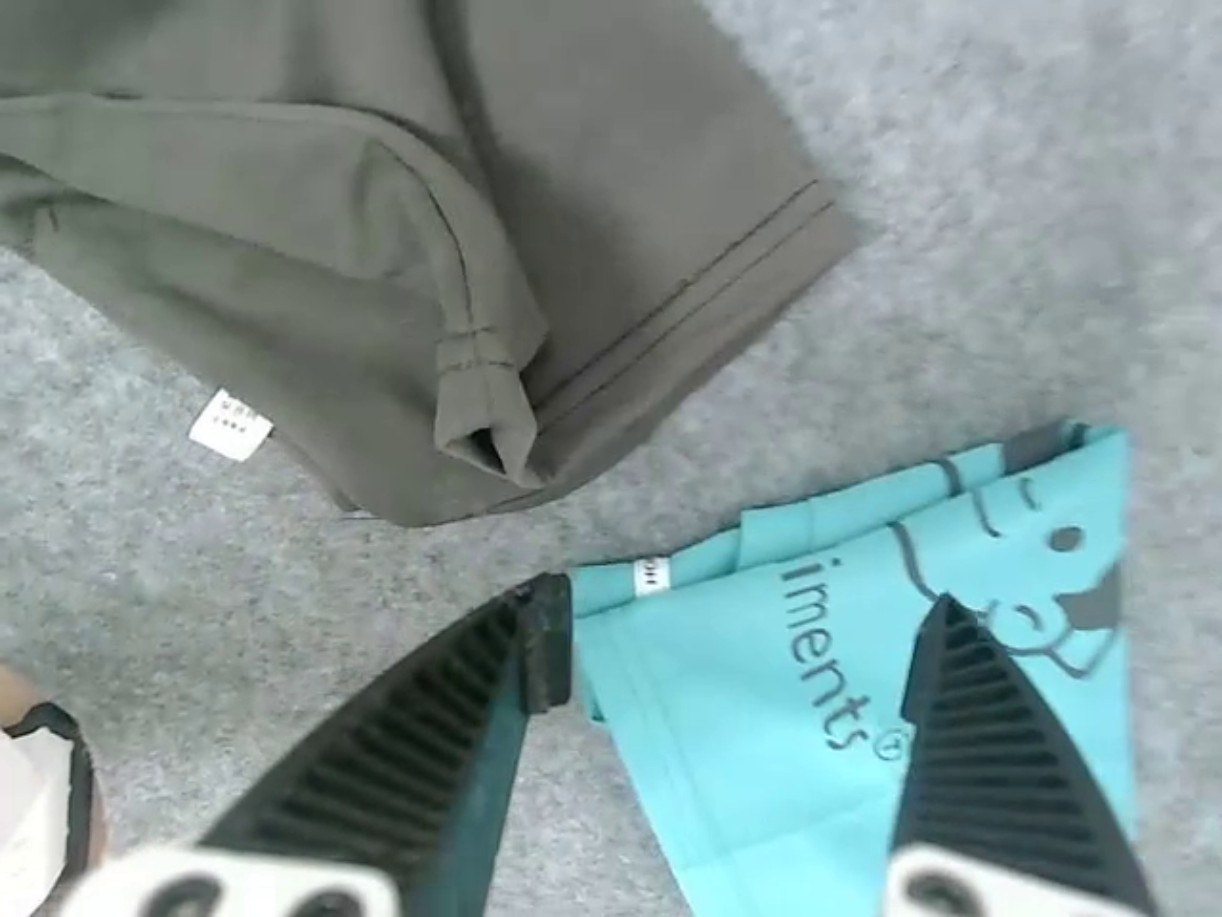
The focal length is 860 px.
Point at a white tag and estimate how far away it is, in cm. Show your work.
Location: (231, 426)
Endpoints: (216, 452), (247, 406)
Apparent span = sqrt((247 - 216)^2 + (452 - 406)^2) = 55 px
Physical span ≈ 1.5 cm
Distance = focal length * physical span / apparent span = 860 * 1.5 / 55 = 23.5 cm
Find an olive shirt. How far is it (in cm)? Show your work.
Location: (289, 213)
Endpoints: (35, 262), (835, 262)
Apparent span = 835 - 35 = 800 px
Physical span ≈ 20.1 cm
Distance = focal length * physical span / apparent span = 860 * 20.1 / 800 = 21.6 cm
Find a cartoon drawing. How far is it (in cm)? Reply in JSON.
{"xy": [1012, 575], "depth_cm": 25.6}
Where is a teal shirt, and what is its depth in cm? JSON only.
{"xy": [726, 767], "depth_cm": 25.8}
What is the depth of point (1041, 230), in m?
0.240
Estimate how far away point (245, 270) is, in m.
0.214
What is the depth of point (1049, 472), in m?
0.249
